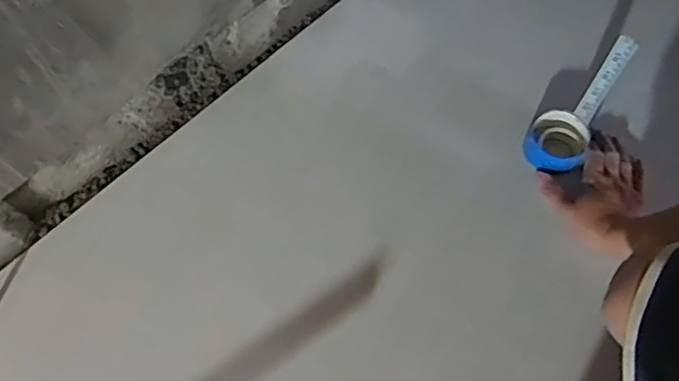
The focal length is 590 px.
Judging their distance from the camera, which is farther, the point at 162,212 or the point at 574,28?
the point at 574,28

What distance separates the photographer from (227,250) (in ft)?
2.86

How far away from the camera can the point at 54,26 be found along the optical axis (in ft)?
1.86

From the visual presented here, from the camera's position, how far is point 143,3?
639mm

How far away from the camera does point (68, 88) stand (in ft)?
2.15

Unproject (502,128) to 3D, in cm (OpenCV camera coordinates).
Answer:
(22.6, -8.6, 82.6)

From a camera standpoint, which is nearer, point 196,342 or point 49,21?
point 49,21

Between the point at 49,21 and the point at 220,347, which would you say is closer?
the point at 49,21

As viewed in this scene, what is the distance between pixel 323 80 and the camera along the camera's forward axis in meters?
0.84

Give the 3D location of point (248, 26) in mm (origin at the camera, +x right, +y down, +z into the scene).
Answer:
(-126, -226, 820)

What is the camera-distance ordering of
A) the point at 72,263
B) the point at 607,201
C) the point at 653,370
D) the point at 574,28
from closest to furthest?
the point at 653,370 → the point at 607,201 → the point at 72,263 → the point at 574,28

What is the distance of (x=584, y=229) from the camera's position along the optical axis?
716 mm

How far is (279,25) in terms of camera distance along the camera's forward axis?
0.87 m

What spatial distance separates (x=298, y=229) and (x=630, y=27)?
26.98 inches

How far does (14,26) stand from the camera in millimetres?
537

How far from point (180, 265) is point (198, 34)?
32.8 centimetres

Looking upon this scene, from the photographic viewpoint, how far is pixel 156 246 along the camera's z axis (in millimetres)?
854

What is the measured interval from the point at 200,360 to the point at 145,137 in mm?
319

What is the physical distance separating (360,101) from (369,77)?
1.41 inches

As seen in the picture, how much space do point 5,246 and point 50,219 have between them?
0.201 feet

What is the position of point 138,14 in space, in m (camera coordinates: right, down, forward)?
(-0.218, -0.192, 0.644)

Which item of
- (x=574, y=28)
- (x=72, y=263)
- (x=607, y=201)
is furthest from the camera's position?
(x=574, y=28)

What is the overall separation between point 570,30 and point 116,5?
2.488 feet
